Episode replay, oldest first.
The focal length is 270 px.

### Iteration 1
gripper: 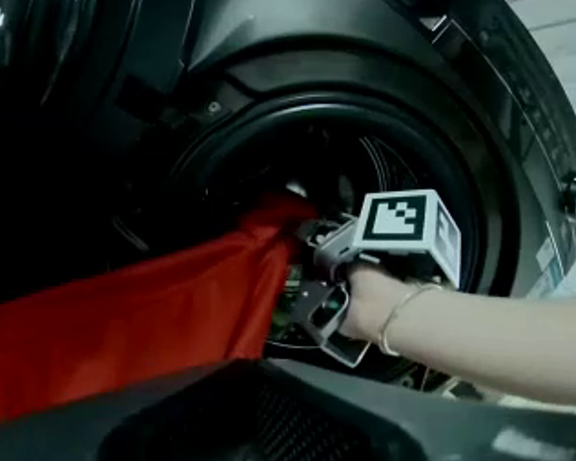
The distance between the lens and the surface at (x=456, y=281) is 23 cm.
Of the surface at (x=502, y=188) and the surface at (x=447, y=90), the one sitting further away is the surface at (x=502, y=188).
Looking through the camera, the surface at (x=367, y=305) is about 23 cm away.
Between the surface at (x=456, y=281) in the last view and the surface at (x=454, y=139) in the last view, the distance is 14 cm.

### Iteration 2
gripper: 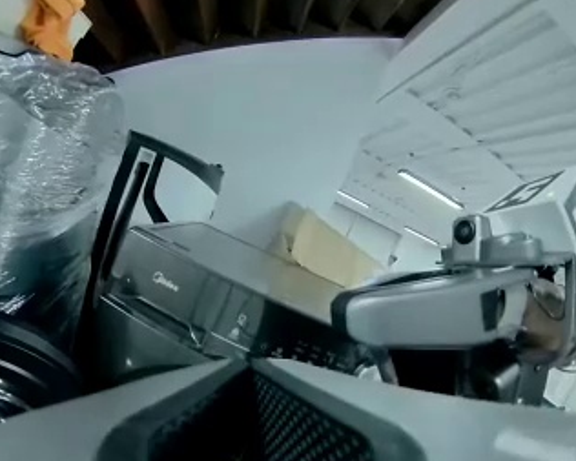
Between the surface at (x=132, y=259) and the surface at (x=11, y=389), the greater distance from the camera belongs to the surface at (x=132, y=259).
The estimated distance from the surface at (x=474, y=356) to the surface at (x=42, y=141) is 54 cm.
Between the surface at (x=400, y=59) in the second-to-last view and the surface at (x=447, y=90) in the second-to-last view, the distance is 6 cm.
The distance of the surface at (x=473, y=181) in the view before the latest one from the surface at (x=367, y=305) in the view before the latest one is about 18 cm.
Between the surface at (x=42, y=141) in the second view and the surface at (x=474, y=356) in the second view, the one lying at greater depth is the surface at (x=42, y=141) in the second view.
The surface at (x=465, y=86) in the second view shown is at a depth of 202 cm.
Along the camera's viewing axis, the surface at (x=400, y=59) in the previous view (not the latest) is 22 cm out.
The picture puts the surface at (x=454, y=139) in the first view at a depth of 26 cm.
